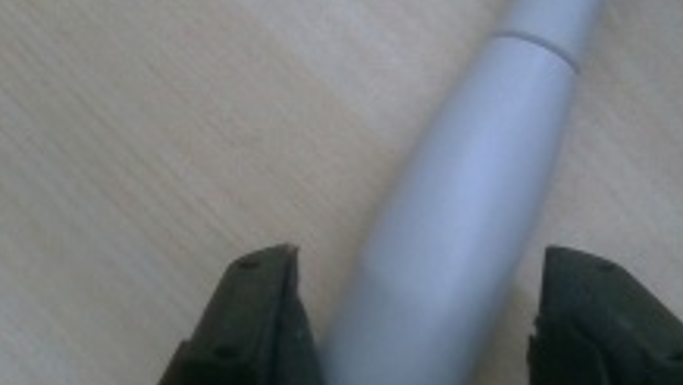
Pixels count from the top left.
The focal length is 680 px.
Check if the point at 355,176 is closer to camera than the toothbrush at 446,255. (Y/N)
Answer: N
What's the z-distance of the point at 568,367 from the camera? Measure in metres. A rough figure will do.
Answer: The camera is 0.08 metres from the point at 568,367.
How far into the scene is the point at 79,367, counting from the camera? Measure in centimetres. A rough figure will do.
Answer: The camera is 13 centimetres from the point at 79,367.
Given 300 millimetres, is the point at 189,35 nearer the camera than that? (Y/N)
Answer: Y
